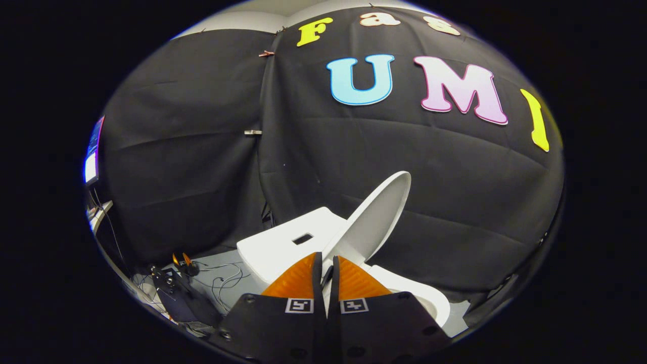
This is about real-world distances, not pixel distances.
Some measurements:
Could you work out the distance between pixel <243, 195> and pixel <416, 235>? Measured point to point, pixel <243, 195> and pixel <416, 235> are 109.4 centimeters apart.
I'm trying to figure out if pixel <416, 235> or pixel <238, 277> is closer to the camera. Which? Looking at pixel <416, 235> and pixel <238, 277>, the camera sits closer to pixel <416, 235>.
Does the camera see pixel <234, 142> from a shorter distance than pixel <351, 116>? No
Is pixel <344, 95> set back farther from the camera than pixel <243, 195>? No
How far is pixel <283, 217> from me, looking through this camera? From the viewpoint of this photo, pixel <283, 217> is 120.8 centimeters away.
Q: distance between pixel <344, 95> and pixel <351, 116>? Between pixel <344, 95> and pixel <351, 116>, the distance is 13.3 centimeters.
